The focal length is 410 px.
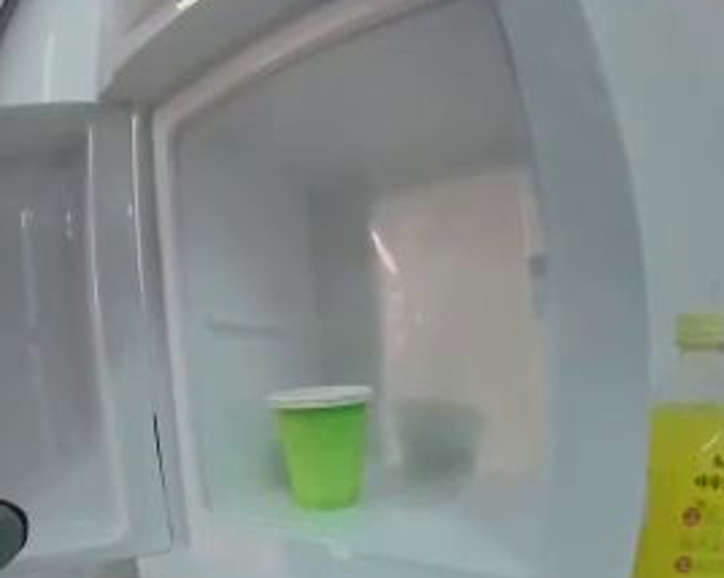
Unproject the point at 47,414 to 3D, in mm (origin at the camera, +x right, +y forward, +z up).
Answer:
(-228, 233, -77)

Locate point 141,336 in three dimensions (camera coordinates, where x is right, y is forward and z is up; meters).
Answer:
(-0.150, 0.257, -0.026)

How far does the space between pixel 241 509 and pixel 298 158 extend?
0.938 feet

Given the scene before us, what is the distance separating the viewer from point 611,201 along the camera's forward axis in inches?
6.21

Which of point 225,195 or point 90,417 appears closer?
point 90,417

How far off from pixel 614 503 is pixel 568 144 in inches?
5.62

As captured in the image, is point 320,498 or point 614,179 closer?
point 614,179

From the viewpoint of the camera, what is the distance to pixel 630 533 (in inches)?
5.15

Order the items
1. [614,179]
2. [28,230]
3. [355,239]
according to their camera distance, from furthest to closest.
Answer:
[355,239] > [28,230] > [614,179]

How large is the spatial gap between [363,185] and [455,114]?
11.4cm

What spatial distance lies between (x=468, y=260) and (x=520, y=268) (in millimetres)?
41

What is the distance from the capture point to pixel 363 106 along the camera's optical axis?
293mm

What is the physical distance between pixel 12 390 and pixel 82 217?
139 millimetres

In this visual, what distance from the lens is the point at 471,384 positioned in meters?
0.322

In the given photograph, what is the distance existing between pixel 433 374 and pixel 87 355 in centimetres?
27.1

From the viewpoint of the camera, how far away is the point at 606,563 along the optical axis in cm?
13.2

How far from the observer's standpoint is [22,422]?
22.4 centimetres

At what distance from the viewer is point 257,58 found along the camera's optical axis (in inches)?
10.03

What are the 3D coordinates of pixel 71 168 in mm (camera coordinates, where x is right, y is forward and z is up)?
(-214, 279, 108)

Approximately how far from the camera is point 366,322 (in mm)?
374

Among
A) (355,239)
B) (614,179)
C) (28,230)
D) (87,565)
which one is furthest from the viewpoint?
(355,239)

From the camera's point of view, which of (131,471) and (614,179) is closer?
(614,179)

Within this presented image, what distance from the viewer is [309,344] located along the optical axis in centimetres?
37.9
